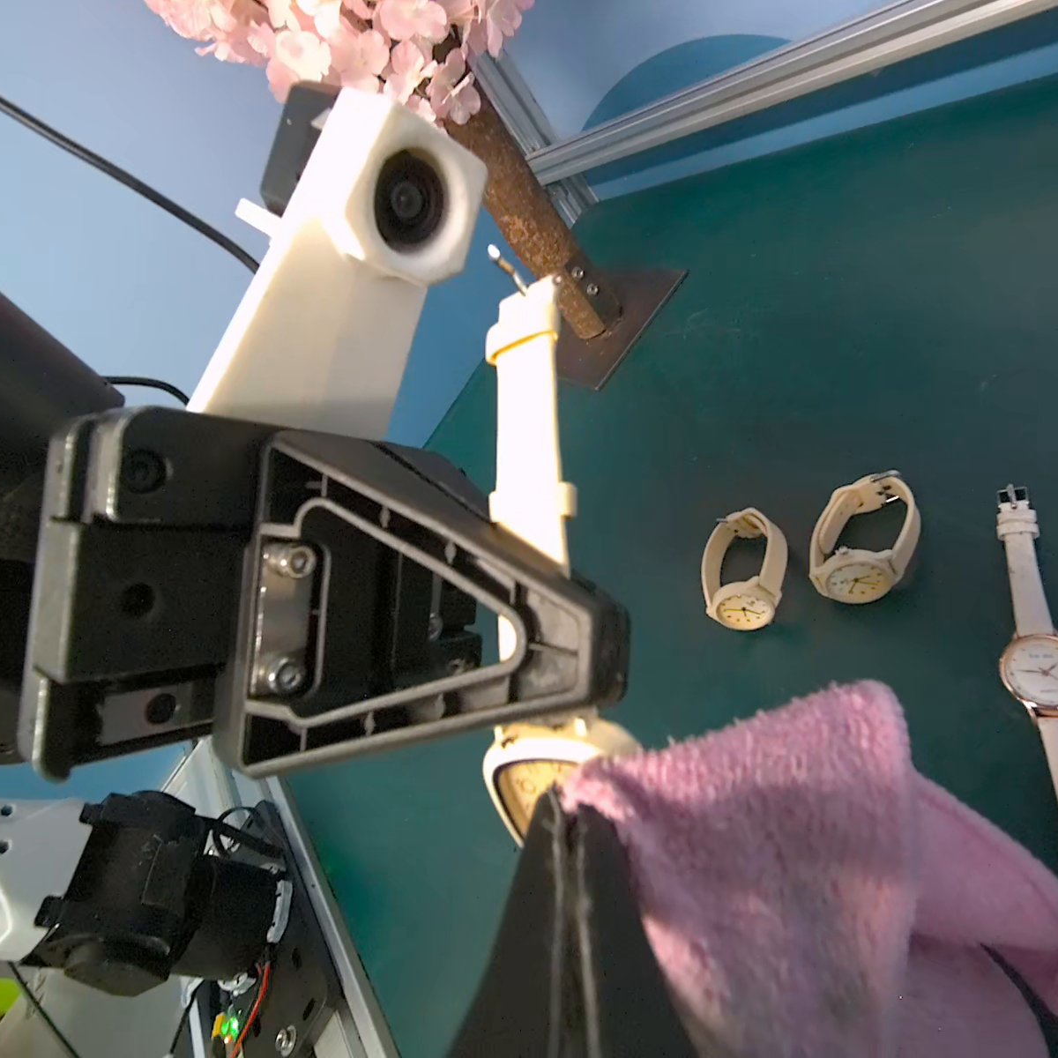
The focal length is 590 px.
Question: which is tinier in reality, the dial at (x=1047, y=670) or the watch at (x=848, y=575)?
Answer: The dial.

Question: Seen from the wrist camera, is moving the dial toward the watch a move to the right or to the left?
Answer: Left.

